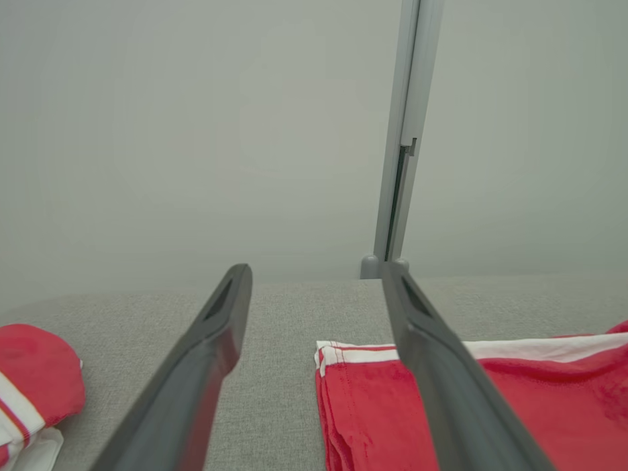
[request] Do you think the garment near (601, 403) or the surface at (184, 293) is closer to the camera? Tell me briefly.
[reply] The garment near (601, 403) is closer to the camera.
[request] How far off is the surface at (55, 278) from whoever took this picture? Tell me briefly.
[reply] The surface at (55, 278) sits about 722 millimeters away.
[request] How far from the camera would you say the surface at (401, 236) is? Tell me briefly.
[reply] The depth is 734 millimeters.
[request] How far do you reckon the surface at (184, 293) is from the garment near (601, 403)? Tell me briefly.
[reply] Approximately 413 millimeters.
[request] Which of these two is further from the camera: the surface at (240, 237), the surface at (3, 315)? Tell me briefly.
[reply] The surface at (240, 237) lies farther out.
